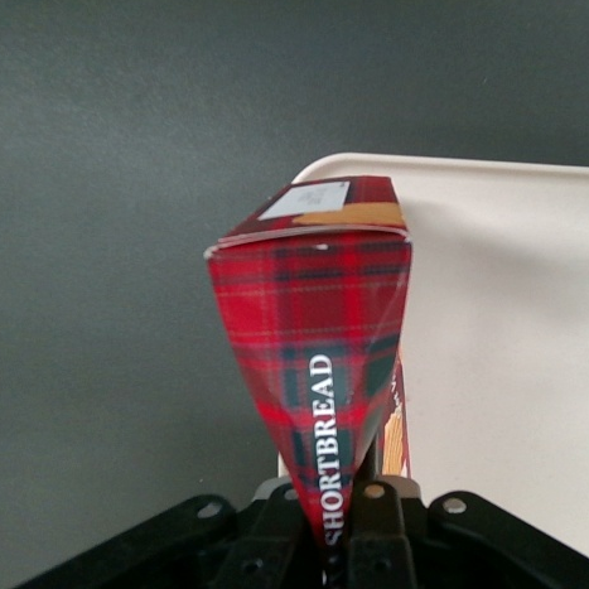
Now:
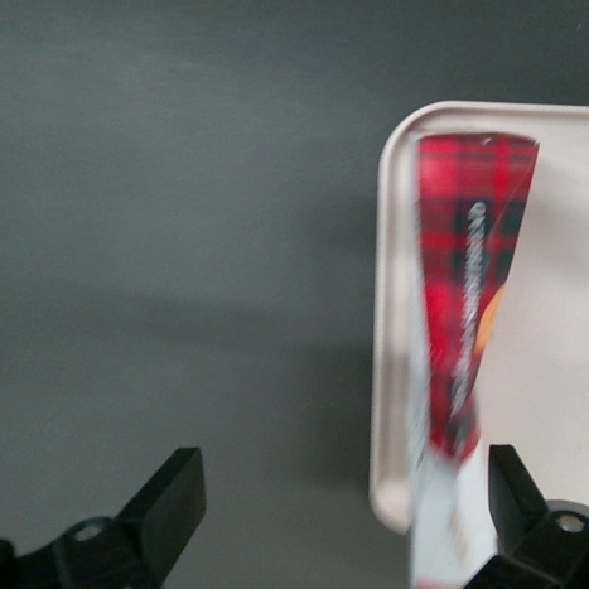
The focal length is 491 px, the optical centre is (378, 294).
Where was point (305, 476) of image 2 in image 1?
hidden
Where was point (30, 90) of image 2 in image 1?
out of view
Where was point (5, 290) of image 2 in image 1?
out of view
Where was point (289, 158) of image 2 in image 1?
[183, 208]
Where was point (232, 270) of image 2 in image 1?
[122, 328]
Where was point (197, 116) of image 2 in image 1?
[81, 163]
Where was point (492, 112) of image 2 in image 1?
[398, 165]
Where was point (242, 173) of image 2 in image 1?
[132, 224]
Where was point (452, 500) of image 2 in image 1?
out of view
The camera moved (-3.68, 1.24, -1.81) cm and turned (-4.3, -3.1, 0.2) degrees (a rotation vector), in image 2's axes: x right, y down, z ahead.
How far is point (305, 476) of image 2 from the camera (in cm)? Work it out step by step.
Same point in image 1: hidden, so can't triangulate
Depth: about 32.4 cm
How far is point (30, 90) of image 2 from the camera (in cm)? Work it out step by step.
Same point in image 1: out of view, so can't triangulate
Depth: about 25.2 cm
